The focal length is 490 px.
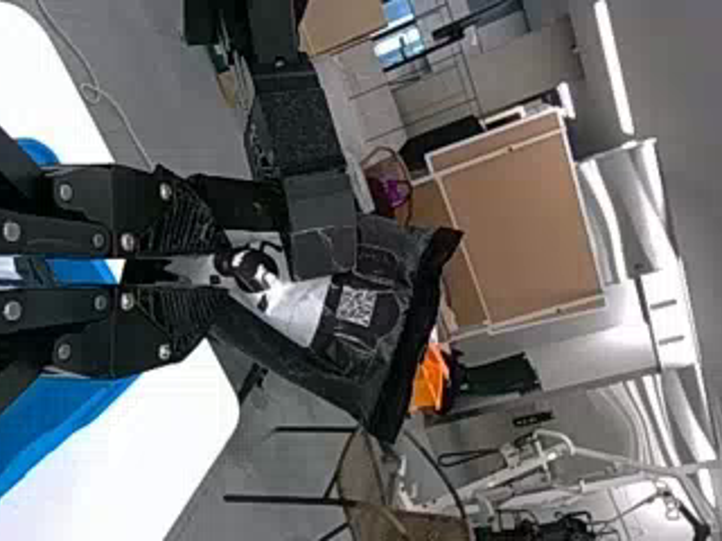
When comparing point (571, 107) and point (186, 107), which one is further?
point (571, 107)

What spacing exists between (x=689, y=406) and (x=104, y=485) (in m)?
5.273

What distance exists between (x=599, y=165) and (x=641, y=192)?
1.315 ft

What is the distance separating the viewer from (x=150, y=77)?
7.220ft

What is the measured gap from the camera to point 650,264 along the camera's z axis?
3853mm

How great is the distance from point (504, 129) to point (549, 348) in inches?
101.32

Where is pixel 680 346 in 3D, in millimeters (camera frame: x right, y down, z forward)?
(2639, 626, 3938)

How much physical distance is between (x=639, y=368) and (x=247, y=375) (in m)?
3.950

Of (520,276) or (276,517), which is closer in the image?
(276,517)

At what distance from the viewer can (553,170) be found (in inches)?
122.94

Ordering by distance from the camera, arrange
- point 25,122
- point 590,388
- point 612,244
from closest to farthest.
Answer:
point 25,122 → point 612,244 → point 590,388

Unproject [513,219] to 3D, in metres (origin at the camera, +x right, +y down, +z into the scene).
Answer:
(1.031, -0.344, 3.282)

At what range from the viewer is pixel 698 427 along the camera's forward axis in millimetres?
4460

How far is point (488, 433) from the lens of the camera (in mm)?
4723

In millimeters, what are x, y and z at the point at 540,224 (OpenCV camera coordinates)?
(1209, -313, 3259)

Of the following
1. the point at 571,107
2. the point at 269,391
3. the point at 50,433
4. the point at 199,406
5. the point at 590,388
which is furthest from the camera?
the point at 571,107

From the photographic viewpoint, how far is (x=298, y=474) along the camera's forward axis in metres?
2.262

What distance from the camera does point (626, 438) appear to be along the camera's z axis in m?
4.614

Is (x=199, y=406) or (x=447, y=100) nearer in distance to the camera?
(x=199, y=406)

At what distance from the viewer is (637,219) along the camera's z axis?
378.1 centimetres

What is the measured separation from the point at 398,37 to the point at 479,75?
117.7cm

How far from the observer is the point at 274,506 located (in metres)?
2.024

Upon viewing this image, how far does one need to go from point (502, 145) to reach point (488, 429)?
286.6 cm
